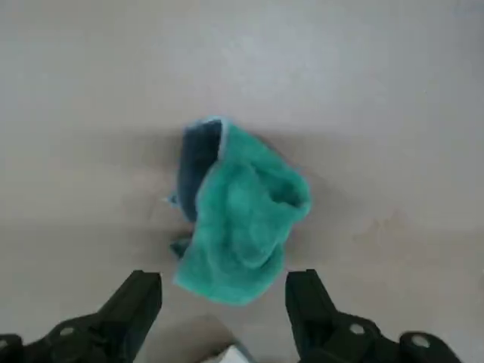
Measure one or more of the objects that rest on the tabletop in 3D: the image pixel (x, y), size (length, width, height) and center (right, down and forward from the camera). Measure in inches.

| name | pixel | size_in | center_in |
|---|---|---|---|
| green cloth | [249, 202] | [4.8, 3.0, 1.8] | [0.0, 1.2, 8.6] |

